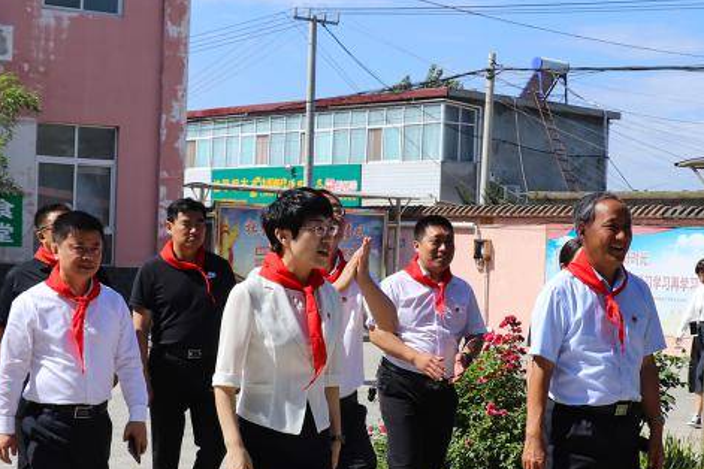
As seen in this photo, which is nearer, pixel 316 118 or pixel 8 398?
pixel 8 398

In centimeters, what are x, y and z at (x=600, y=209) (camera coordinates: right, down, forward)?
(100, -10, 597)

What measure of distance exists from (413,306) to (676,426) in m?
7.88

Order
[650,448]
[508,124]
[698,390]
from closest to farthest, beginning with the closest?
[650,448], [698,390], [508,124]

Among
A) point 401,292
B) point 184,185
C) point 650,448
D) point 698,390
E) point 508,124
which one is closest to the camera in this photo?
point 650,448

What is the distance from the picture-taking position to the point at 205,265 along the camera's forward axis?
27.4ft

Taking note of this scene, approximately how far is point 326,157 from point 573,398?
2095 inches

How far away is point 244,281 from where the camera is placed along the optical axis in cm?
546

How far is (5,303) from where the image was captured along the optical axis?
26.5ft

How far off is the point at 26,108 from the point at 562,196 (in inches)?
493

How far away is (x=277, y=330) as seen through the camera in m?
5.42

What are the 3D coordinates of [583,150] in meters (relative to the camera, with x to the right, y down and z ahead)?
(8.96, -3.25, 57.52)

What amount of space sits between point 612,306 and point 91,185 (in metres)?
25.4

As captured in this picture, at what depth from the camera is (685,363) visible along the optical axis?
10.2m

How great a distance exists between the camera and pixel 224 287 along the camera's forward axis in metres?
8.38

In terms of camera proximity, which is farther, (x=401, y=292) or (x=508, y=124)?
(x=508, y=124)

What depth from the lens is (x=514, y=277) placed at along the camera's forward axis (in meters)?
29.5

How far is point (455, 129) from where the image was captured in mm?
53162

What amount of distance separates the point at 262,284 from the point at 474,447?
3879mm

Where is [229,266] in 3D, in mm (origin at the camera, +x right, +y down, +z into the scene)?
(-696, 185, 8470)

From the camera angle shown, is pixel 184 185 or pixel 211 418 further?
pixel 184 185

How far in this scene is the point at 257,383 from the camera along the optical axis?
17.8 feet

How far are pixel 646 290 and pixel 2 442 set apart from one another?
2821mm
